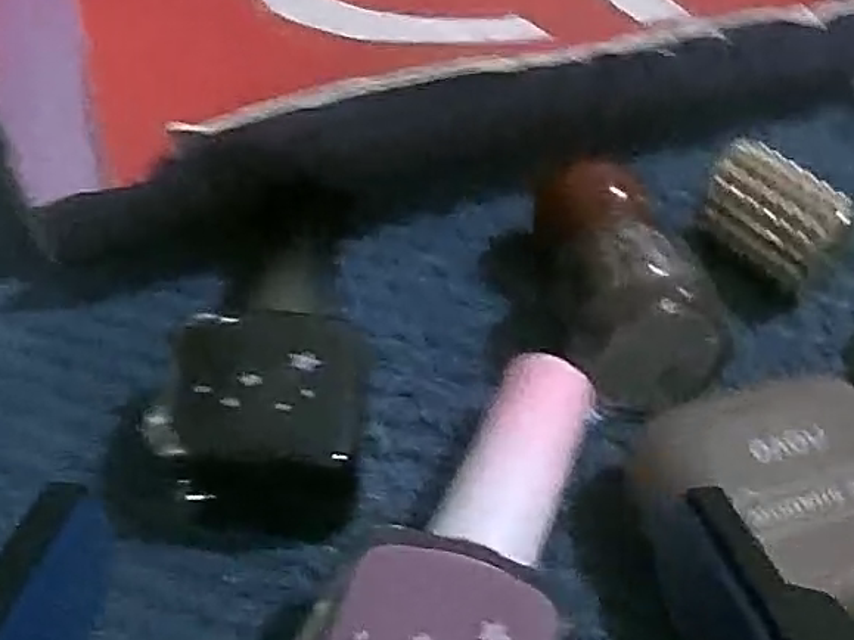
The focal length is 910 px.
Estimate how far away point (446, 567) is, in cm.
12.1
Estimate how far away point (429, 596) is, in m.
0.118
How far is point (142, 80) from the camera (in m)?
0.254
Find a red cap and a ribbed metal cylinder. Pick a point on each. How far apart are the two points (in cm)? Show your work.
Red cap: pixel (592, 198), depth ≈ 17.7 cm
Ribbed metal cylinder: pixel (775, 214), depth ≈ 17.8 cm
Gap in the image plane ≈ 4.1 cm
Depth gap = 17.8 - 17.7 = 0.1 cm
Distance = √(gap in the image plane² + depth gap²) = √(4.1² + 0.1²) = 4.1 cm
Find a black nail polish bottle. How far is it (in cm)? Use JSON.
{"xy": [258, 413], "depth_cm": 14.2}
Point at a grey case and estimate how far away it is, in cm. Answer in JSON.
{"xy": [801, 502], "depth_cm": 12.7}
